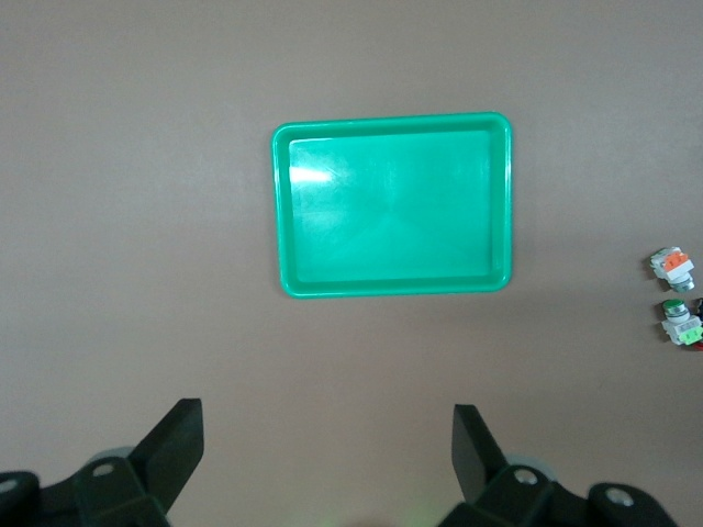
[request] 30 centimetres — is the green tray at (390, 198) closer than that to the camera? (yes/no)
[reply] No.
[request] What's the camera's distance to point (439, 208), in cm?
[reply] Approximately 62.7 centimetres.
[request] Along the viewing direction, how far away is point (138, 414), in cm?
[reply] About 69.4 centimetres from the camera.
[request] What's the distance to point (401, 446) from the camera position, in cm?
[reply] The depth is 68.9 centimetres.
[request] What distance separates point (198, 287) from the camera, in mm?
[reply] 658 millimetres.
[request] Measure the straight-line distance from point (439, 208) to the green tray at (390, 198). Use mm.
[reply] I get 74 millimetres.
